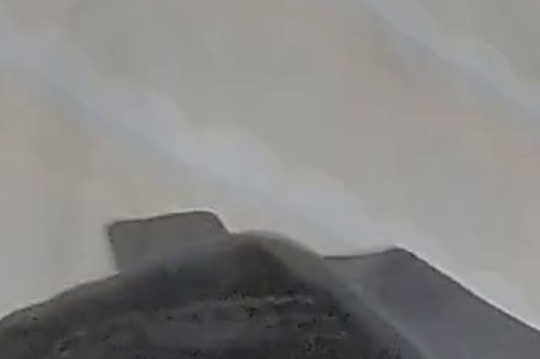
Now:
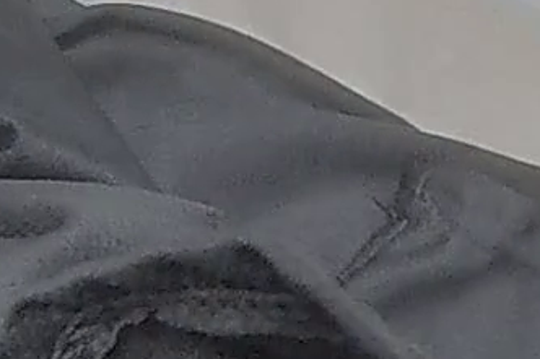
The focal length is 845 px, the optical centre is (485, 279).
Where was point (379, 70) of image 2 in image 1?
out of view
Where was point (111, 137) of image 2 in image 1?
out of view
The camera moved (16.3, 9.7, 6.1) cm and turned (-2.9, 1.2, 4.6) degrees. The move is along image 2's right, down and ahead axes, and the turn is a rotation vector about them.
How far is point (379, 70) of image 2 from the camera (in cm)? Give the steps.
Match in image 1: out of view, so can't triangulate
Depth by eye ≈ 24.3 cm
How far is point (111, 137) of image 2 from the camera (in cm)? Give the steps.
Match in image 1: out of view, so can't triangulate
Depth by eye ≈ 18.1 cm
